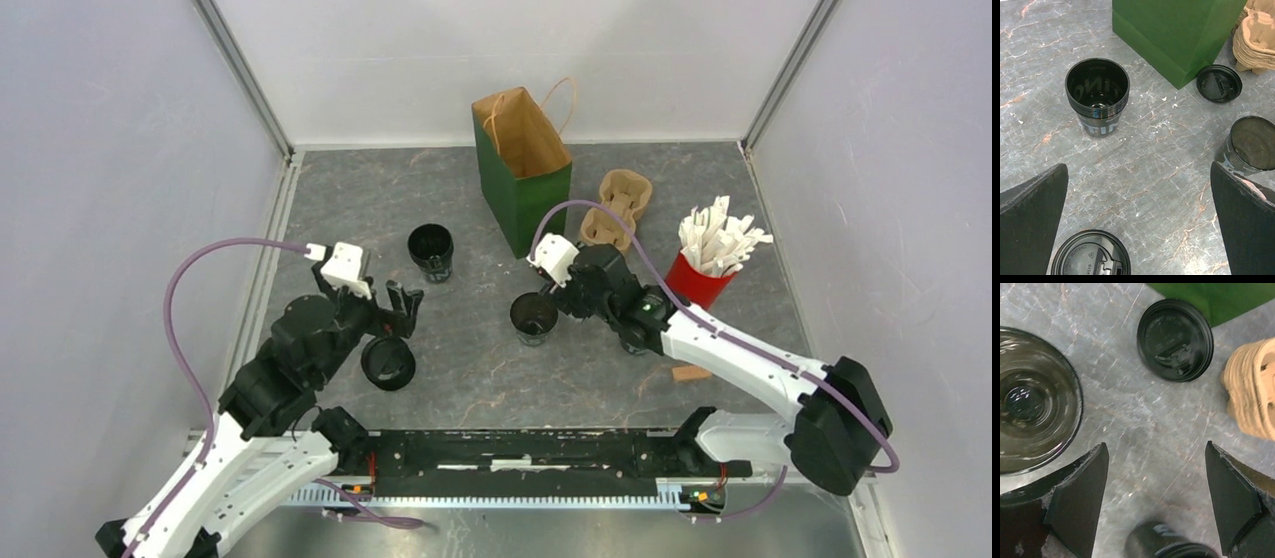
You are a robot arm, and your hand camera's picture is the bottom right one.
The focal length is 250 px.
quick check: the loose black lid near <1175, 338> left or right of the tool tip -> right
